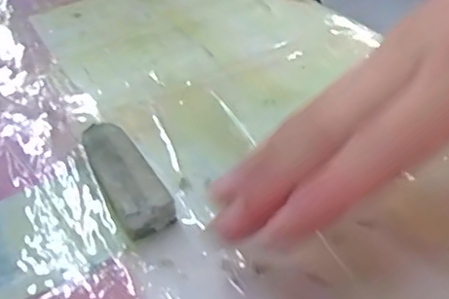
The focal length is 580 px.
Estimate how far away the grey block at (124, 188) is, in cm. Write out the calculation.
Opposite edges: (89, 125), (159, 230)
Physical size ≈ 5.3 cm
Apparent size = sqrt((159 - 89)^2 + (230 - 125)^2) = 126 px
Distance = focal length * physical size / apparent size = 580 * 5.3 / 126 = 24.4 cm
